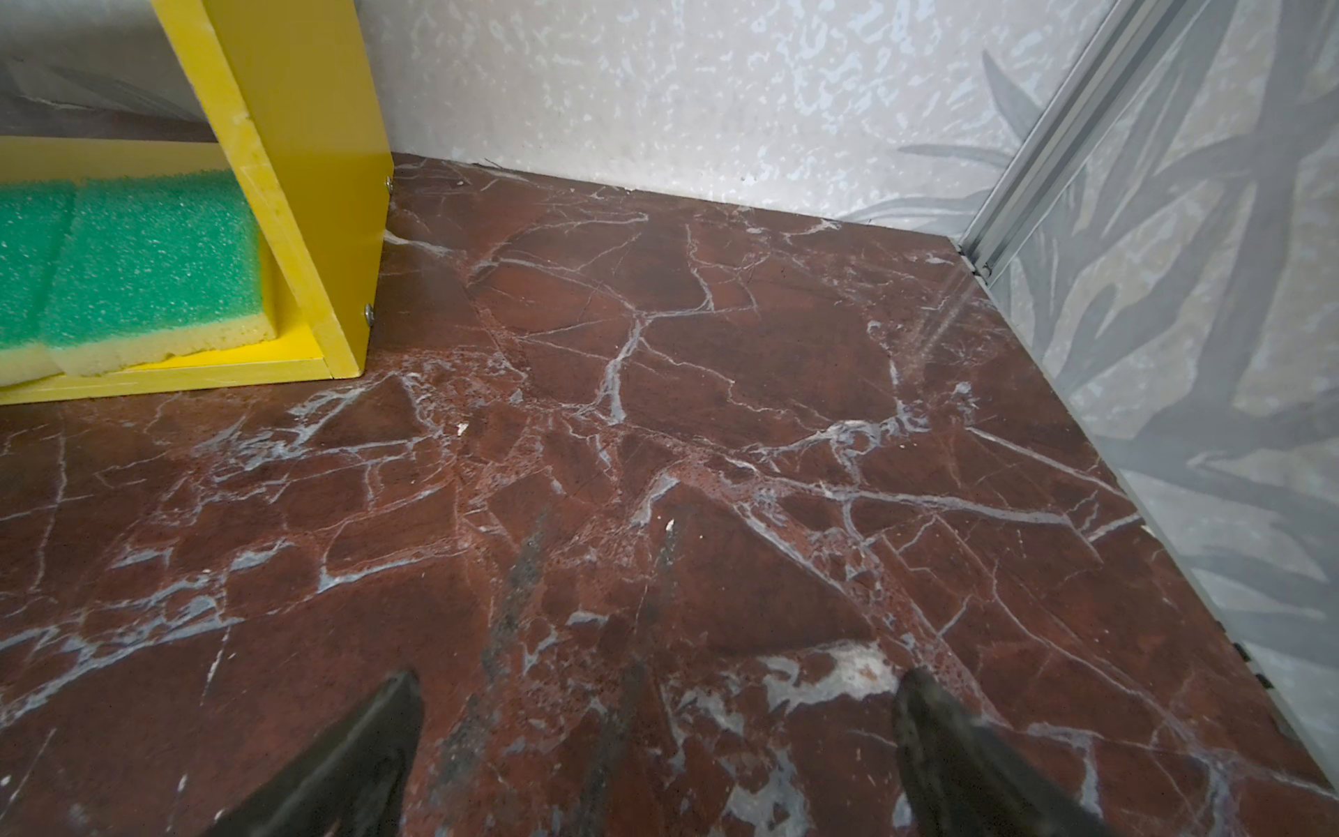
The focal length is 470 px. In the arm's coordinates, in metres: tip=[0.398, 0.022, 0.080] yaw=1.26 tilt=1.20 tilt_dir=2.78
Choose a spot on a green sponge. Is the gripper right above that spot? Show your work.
Green sponge: pixel (160, 289)
Where the gripper would land: (617, 758)
Error right in the image ≈ -0.198 m
Error up in the image ≈ 0.146 m
Image right, in the arm's axes = (cos(yaw), sin(yaw)) = (cos(1.26), sin(1.26)) = (0.306, 0.952)
Image up, in the arm's axes = (-sin(yaw), cos(yaw)) = (-0.952, 0.306)
Move = error right × image right + error up × image up = -0.198 × (0.306, 0.952) + 0.146 × (-0.952, 0.306) = (-0.200, -0.144) m
Target = tip + move = (0.398, 0.022) + (-0.200, -0.144) = (0.198, -0.122) m
Length of the move = √((-0.200)² + (-0.144)²) = 0.246 m
Lined up (within 0.02 m)? 0.246 ≥ 0.02, so no
